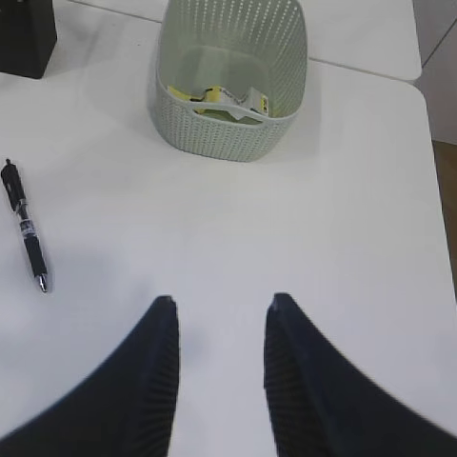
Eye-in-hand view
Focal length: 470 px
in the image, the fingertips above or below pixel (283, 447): above
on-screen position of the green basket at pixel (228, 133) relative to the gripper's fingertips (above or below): above
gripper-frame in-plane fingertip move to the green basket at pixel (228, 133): 15 millimeters right, 49 millimeters down
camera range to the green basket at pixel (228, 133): 464 millimeters
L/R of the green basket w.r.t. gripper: right
